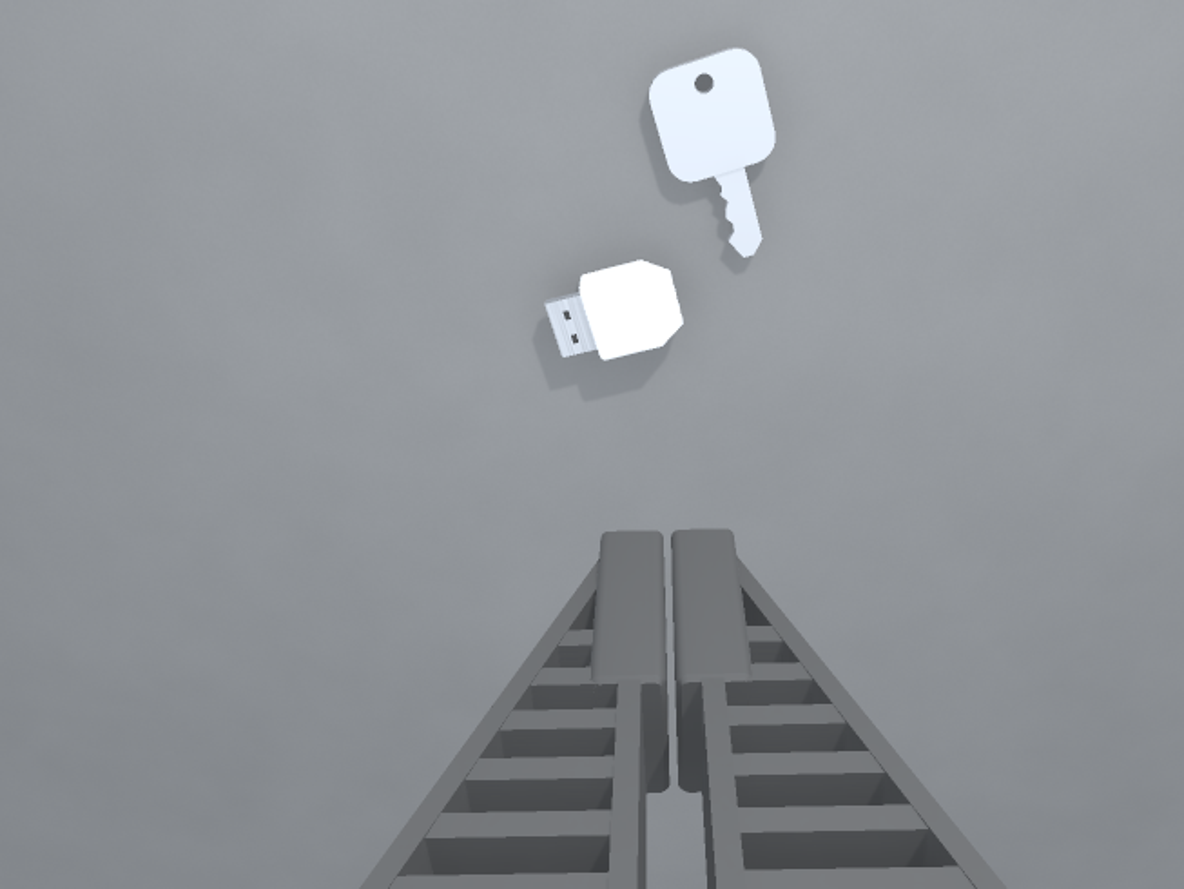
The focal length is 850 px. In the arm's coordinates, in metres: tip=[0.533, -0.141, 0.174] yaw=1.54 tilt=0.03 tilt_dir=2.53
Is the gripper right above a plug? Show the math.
Plug: at (617, 311)
Going straight down, the gripper lands at: (651, 278)
Error right in the image ~ -0.009 m
Error up in the image ~ -0.007 m
Image right, in the arm's axes = (cos(yaw), sin(yaw)) = (cos(1.54), sin(1.54)) = (0.031, 1.000)
Image up, in the arm's axes = (-sin(yaw), cos(yaw)) = (-1.000, 0.031)
Move = error right * image right + error up * image up = -0.009 * (0.031, 1.000) + (-0.007) * (-1.000, 0.031) = (0.007, -0.009) m
New position = tip + move = (0.533, -0.141) + (0.007, -0.009) = (0.540, -0.150) m
Distance to move = sqrt(0.007**2 + (-0.009)**2) = 0.011 m
Lined up (within 0.02 m)? 0.011 < 0.02, so yes
